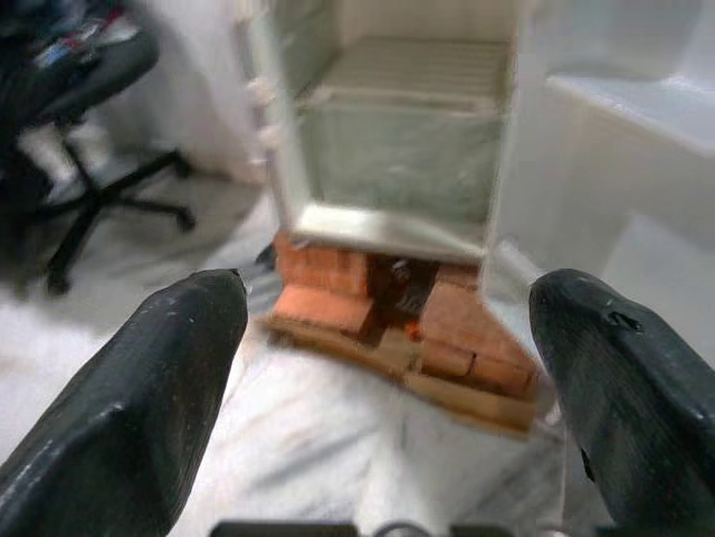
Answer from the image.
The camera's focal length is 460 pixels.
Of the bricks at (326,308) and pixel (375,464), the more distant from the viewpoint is the bricks at (326,308).
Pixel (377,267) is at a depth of thirty-eight inches.
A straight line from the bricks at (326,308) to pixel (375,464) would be thirteen inches long.
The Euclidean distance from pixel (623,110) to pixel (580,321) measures fifteen inches.
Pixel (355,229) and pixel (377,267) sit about five inches from each other.
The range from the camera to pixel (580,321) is three inches.
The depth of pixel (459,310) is thirty-one inches.
